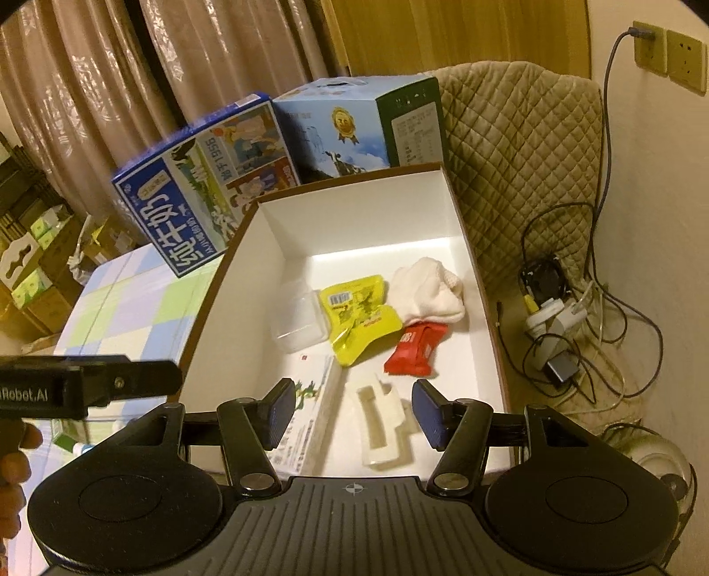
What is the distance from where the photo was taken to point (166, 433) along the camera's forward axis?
68mm

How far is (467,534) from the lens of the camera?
0.043 m

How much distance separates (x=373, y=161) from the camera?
0.420 metres

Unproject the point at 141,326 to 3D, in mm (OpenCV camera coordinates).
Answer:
(-374, 33, 497)

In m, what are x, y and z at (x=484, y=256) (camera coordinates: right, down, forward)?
(0.289, -0.114, 0.692)

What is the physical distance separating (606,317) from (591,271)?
0.126 m

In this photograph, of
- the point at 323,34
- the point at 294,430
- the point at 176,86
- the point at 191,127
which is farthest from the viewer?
the point at 176,86

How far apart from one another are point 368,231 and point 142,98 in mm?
1418

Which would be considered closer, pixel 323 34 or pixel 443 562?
pixel 443 562

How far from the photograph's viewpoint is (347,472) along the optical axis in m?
0.278

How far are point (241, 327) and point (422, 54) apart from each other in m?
0.538

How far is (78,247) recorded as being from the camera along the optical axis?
99.4 cm

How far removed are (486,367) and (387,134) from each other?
298 millimetres

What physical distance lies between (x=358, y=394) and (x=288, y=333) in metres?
0.137

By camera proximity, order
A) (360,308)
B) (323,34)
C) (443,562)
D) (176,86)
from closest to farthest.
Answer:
(443,562) → (360,308) → (323,34) → (176,86)

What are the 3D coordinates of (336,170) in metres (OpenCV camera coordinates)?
(-0.028, -0.221, 0.502)

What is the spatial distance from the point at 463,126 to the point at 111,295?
796mm

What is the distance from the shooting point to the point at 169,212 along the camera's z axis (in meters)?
0.469

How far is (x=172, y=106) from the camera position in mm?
1166

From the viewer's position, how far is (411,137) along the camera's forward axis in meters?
0.398

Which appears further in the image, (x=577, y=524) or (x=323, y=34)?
(x=323, y=34)

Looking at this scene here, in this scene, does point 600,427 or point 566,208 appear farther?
point 566,208

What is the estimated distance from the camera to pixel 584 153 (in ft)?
1.661
